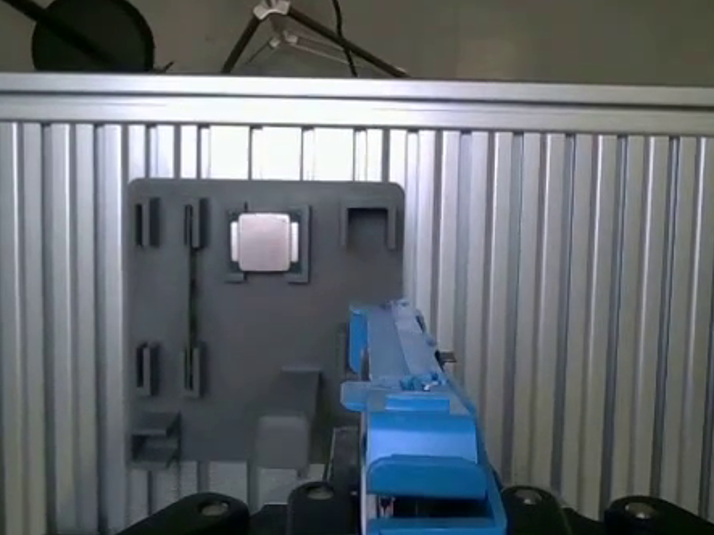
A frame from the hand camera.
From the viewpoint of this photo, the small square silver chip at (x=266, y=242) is 46.4cm away.
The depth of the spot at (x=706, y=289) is 49.7cm.
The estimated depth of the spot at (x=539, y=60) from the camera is 126.8cm.
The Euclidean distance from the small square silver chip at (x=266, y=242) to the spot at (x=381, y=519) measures 37.0cm.
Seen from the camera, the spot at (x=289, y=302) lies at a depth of 47.7cm.
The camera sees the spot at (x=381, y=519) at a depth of 10.6cm.
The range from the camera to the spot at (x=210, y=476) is 48.6cm.
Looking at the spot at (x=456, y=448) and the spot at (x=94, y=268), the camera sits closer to the spot at (x=456, y=448).
